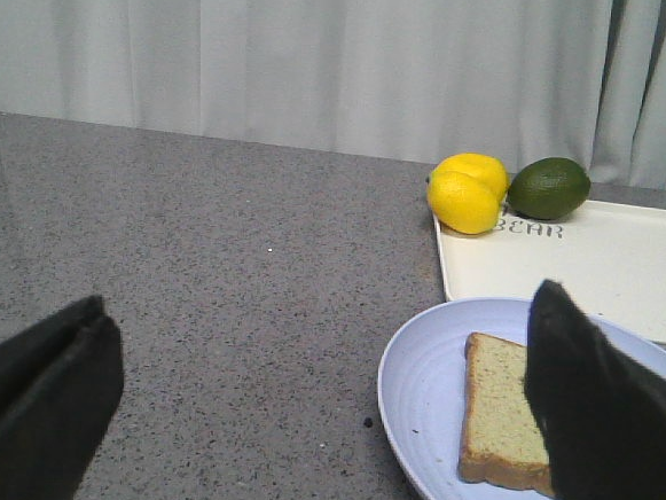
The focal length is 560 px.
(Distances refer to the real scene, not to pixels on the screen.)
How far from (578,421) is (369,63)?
67.7 centimetres

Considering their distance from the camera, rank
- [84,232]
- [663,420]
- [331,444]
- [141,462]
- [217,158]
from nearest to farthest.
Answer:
[663,420] → [141,462] → [331,444] → [84,232] → [217,158]

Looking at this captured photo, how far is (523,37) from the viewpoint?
2.224 ft

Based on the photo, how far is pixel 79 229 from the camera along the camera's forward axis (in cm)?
52.8

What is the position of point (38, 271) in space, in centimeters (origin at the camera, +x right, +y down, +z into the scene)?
(-23.9, 1.7, 46.4)

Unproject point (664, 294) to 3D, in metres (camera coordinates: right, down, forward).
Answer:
(0.303, 0.040, 0.519)

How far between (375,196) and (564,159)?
21.2 cm

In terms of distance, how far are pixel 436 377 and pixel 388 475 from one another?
0.277 feet

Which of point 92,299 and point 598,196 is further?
point 598,196

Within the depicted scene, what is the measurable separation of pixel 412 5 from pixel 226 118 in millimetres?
281

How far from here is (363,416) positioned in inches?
14.29

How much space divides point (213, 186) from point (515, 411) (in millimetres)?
417

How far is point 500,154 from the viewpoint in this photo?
0.761 meters

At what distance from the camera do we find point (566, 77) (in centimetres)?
69.8

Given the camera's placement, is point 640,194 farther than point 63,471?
Yes

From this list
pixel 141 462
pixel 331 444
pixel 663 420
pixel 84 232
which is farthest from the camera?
pixel 84 232

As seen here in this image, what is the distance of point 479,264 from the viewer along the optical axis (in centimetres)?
53.5

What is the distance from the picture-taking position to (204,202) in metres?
0.601

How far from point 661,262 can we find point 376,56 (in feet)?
1.314

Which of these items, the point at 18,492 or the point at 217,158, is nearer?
the point at 18,492

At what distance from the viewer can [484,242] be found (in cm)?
57.3

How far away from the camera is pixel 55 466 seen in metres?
0.080

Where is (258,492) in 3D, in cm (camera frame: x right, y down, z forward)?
(-4.0, 12.9, 30.9)
